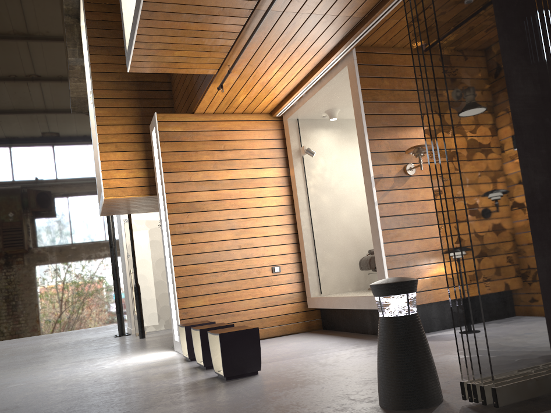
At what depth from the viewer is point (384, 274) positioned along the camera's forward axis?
16.8 ft

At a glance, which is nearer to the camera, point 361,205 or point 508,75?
point 508,75

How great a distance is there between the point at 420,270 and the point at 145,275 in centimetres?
659

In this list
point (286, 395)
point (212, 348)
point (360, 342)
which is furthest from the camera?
point (360, 342)

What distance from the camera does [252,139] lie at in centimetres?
713

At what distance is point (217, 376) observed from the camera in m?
4.41

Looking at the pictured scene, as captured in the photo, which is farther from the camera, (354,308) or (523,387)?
(354,308)

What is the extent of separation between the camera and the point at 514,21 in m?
2.88

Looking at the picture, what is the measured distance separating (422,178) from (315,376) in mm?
2603

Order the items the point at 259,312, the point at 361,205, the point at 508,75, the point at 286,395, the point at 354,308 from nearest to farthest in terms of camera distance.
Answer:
the point at 508,75 → the point at 286,395 → the point at 354,308 → the point at 259,312 → the point at 361,205

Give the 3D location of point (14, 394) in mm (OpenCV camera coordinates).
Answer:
(-2504, 1797, 4849)

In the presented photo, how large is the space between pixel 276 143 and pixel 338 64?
1780 mm

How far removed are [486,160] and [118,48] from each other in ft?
21.8

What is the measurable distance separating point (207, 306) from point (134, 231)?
438 cm

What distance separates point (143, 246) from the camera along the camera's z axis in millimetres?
10465

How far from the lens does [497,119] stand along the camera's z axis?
2714 mm

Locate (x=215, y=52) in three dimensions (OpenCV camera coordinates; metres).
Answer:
(-0.59, -1.52, 5.20)

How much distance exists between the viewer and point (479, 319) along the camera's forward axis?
2.56 m

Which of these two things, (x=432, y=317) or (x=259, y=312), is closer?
(x=432, y=317)

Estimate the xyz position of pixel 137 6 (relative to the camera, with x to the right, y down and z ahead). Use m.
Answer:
(-1.13, -1.64, 4.34)

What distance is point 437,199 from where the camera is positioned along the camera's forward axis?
109 inches

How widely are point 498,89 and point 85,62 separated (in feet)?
26.4

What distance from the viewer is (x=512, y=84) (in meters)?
2.79
